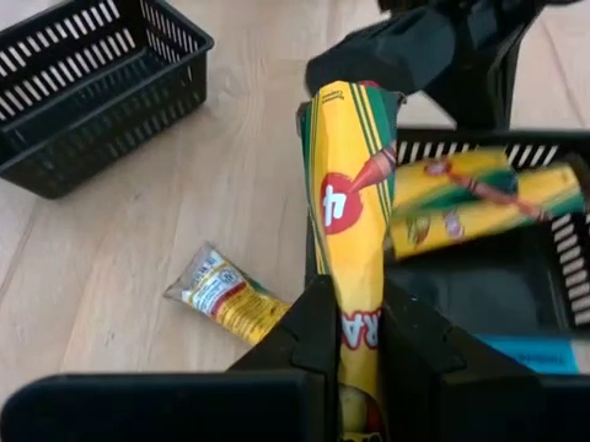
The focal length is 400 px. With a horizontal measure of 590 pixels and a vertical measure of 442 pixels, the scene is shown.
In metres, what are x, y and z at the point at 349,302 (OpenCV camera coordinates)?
(0.012, 0.018, 0.088)

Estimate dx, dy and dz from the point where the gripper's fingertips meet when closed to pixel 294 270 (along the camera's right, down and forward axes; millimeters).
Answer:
(-15, 10, 129)

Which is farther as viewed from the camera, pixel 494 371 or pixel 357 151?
pixel 357 151

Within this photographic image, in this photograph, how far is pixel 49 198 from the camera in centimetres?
26.0

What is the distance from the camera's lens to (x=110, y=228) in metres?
0.258

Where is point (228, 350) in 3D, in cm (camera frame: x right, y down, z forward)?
(-3.6, 7.0, 21.7)

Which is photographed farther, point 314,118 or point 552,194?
point 552,194

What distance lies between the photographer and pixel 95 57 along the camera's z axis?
1.029 ft

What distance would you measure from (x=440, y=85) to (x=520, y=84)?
0.143m

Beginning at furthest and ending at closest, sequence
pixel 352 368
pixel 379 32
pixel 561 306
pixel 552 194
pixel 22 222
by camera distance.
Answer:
1. pixel 22 222
2. pixel 561 306
3. pixel 552 194
4. pixel 379 32
5. pixel 352 368

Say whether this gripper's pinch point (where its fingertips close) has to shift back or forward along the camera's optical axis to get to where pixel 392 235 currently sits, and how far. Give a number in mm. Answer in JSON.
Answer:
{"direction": "forward", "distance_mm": 98}

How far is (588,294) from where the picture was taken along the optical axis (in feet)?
0.673

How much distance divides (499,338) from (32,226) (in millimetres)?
283

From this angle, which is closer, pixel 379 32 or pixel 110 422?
pixel 110 422

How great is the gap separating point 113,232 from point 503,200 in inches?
9.00

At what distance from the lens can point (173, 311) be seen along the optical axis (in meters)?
0.230

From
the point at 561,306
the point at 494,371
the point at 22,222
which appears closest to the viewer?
the point at 494,371

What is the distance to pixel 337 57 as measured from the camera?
153 millimetres

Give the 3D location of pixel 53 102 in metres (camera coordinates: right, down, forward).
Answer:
(-0.182, -0.089, 0.308)

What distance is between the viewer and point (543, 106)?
0.289 m

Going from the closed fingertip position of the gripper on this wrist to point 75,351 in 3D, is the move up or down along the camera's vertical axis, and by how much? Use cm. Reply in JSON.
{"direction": "down", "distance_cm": 5.2}

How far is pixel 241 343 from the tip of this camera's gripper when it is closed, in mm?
128

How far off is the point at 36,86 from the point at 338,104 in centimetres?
28.7

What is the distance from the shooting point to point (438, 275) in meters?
0.230

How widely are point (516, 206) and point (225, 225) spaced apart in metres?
0.167

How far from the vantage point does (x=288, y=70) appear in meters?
0.321

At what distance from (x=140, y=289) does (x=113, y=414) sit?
215mm
